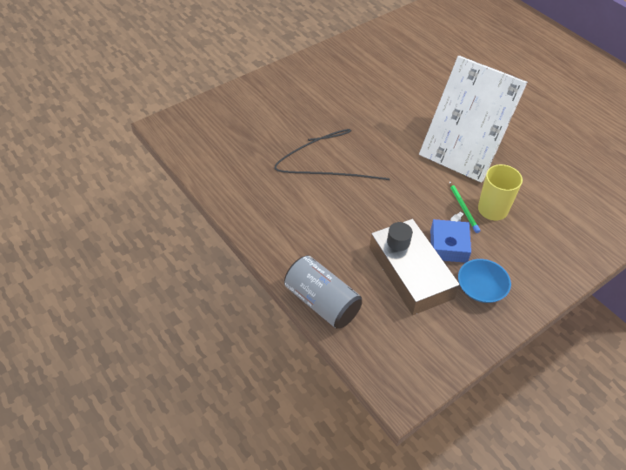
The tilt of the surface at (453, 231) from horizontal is 0°.
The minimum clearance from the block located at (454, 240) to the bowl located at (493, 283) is 1.2 cm.
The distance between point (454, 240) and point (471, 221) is 7.5 cm.
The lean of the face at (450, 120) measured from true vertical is 31°.
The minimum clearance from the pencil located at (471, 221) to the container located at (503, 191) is 2.1 cm.
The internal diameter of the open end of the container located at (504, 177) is 6.0 cm.
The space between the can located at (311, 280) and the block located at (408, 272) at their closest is 7.6 cm.
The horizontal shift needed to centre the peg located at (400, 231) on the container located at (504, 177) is 22.7 cm.
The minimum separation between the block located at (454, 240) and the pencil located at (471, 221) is 1.6 cm.
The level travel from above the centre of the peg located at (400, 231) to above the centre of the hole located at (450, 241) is 9.5 cm.
